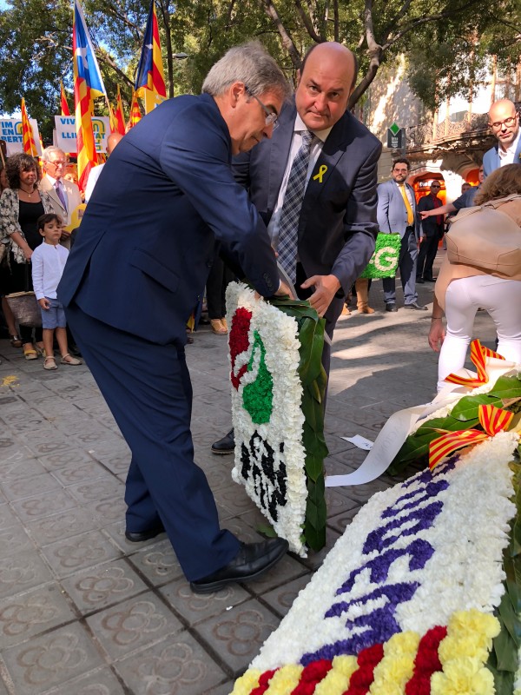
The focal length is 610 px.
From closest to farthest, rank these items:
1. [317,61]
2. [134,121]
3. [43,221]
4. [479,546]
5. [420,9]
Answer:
1. [479,546]
2. [317,61]
3. [43,221]
4. [134,121]
5. [420,9]

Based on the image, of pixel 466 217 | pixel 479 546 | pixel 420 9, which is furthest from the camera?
pixel 420 9

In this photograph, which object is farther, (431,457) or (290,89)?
(431,457)

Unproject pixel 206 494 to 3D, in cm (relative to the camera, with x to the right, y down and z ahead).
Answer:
(-20, 56, 231)

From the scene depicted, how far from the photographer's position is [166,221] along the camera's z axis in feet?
6.92

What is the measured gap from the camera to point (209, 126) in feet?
6.56

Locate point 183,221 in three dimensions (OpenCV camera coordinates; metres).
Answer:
(-0.27, -0.44, 2.13)

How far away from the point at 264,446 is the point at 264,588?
22.1 inches

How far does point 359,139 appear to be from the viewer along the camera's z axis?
9.39 ft

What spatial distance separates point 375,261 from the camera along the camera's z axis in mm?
8516

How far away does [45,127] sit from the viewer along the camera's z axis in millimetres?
24953

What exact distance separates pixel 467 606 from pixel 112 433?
2.99m

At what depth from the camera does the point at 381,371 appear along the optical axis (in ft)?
18.3

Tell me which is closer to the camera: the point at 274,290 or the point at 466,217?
the point at 274,290

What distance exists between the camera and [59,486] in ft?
10.7

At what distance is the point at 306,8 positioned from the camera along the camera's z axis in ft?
54.1

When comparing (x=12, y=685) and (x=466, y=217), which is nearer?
(x=12, y=685)

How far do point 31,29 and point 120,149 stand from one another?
20.9 m

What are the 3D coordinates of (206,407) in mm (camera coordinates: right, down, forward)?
(-408, 447, 4605)

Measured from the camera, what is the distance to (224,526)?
9.29 ft

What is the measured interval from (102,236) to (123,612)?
135cm

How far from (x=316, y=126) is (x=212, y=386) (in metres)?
2.87

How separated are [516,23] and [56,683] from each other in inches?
733
